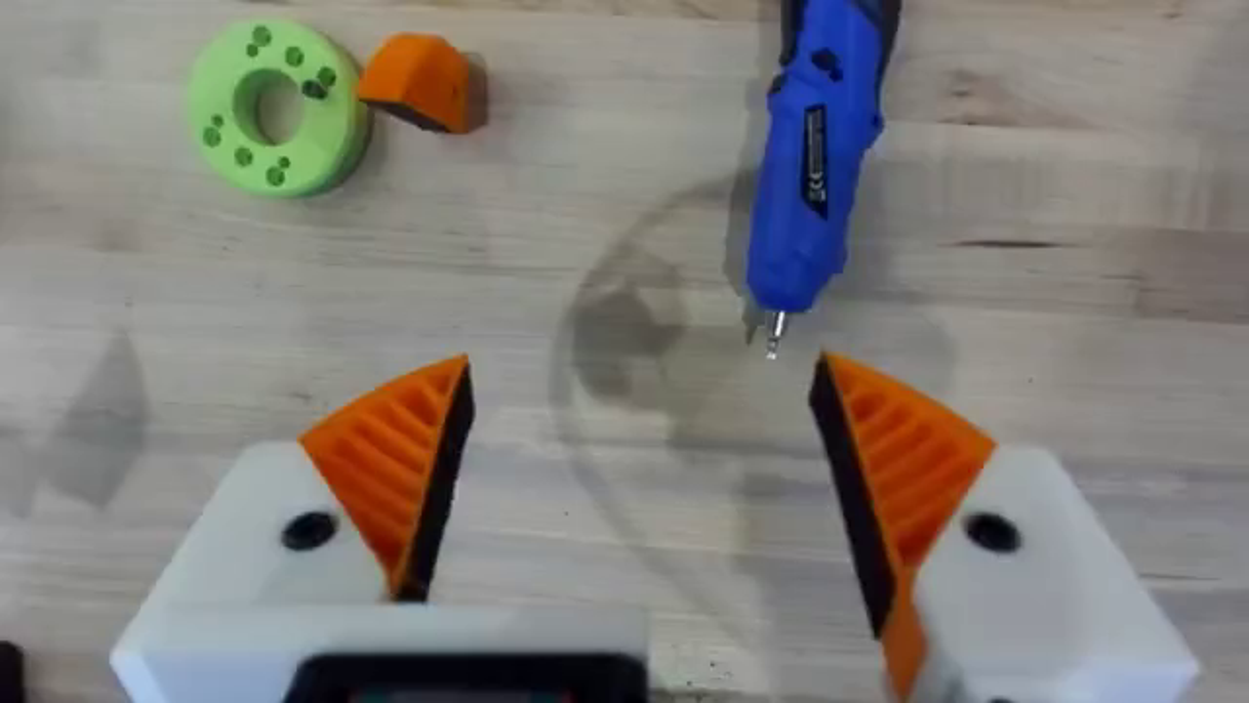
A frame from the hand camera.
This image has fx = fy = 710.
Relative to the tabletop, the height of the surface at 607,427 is 0.00 m.
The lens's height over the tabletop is 0.38 m.
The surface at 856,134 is 0.04 m above the tabletop.
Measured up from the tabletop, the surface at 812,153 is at 0.04 m.
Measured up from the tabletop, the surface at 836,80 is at 0.04 m.
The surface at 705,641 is 0.00 m above the tabletop.
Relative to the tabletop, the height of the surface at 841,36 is 0.04 m.
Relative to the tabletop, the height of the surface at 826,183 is 0.04 m.
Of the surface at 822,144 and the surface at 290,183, the surface at 822,144 is higher.
